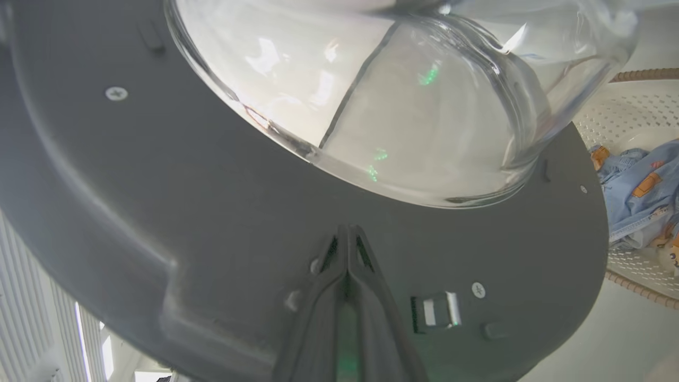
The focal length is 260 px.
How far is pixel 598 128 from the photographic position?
0.373 metres

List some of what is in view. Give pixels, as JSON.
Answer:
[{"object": "glass bowl", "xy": [397, 106]}]

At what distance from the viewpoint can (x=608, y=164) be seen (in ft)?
1.220

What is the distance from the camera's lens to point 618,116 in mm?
359
